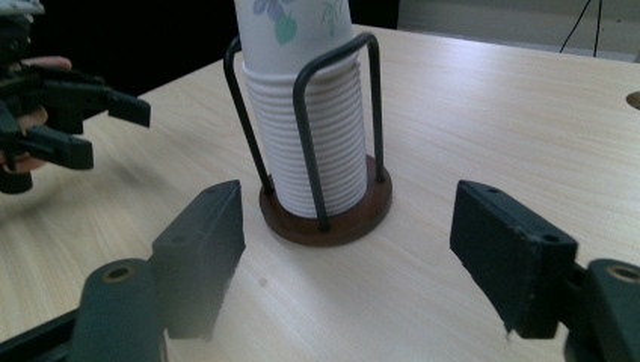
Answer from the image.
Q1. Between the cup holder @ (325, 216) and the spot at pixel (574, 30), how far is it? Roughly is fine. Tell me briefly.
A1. About 156cm apart.

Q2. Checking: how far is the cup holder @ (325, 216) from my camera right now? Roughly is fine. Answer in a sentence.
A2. The cup holder @ (325, 216) sits about 22cm away.

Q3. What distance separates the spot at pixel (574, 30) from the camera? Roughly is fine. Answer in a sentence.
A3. The camera is 126cm from the spot at pixel (574, 30).

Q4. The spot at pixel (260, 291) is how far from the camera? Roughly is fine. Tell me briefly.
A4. Around 21cm.

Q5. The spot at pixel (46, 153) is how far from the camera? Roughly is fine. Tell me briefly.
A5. Roughly 22cm from the viewpoint.

